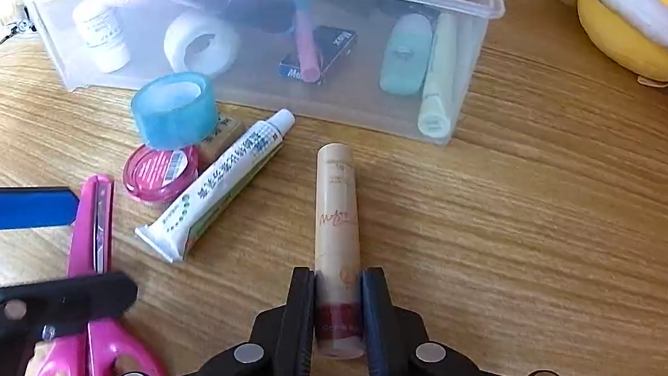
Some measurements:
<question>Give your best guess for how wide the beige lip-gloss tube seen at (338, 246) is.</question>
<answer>~0.015 metres</answer>
